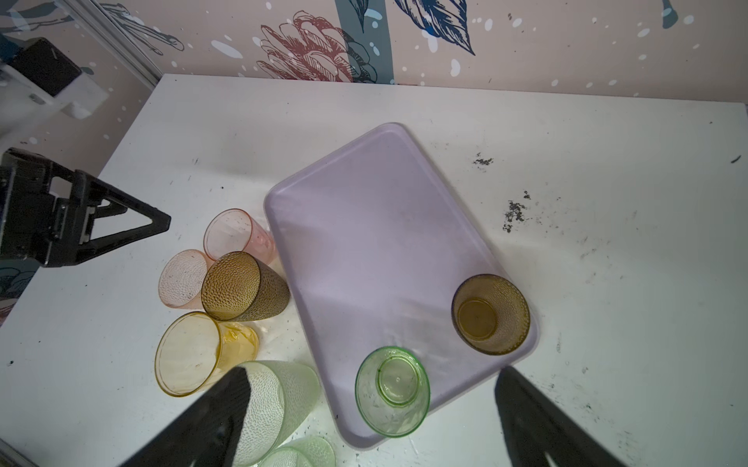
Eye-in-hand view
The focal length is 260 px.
**Question:** If we cropped this photo down to only its left half, would the frosted tumbler at (235, 232) still be in it?
a) no
b) yes
**Answer:** b)

**Question:** Once the photo is flipped left to right, which side of the frame holds the dimpled translucent brown tumbler at (237, 294), left or right?
a) left
b) right
**Answer:** b)

